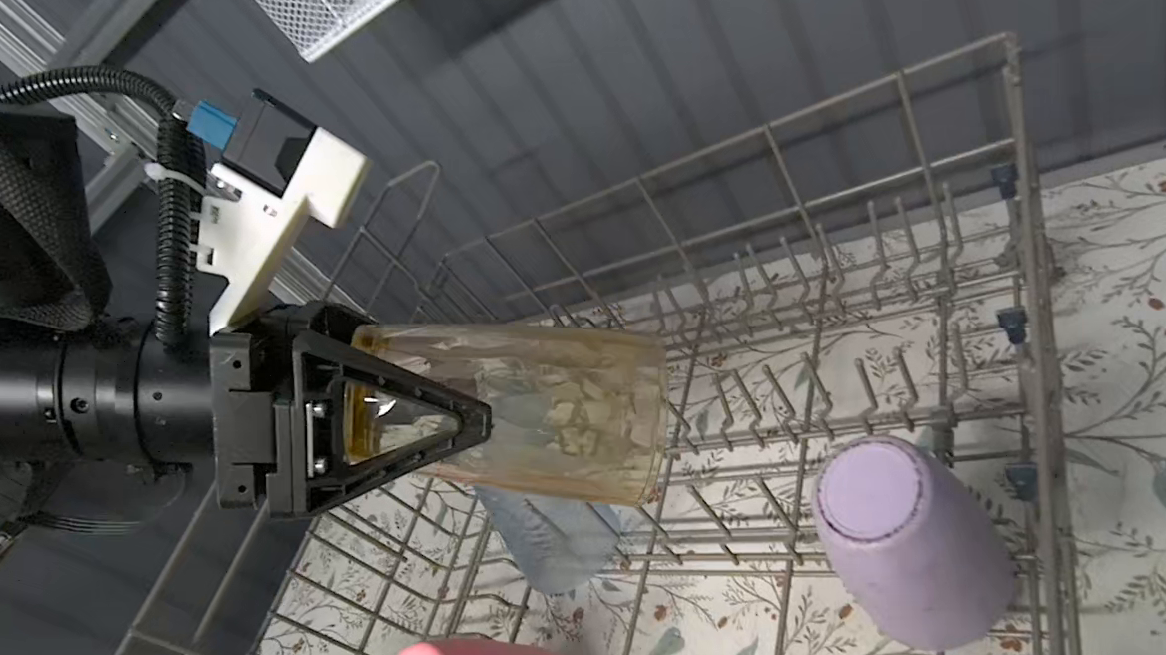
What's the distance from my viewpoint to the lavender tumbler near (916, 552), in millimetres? 277 millimetres
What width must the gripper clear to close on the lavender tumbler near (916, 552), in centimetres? 6.6 centimetres
